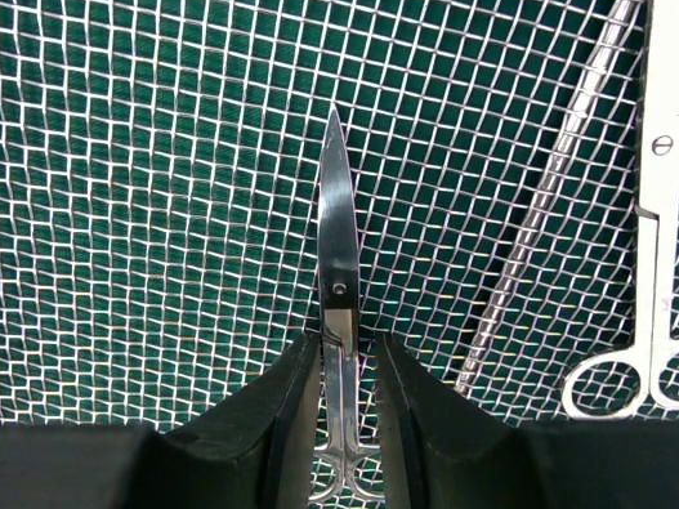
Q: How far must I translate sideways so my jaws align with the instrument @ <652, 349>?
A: 3.7 in to the right, more or less.
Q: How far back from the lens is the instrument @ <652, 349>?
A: It's roughly 5.8 in from the lens.
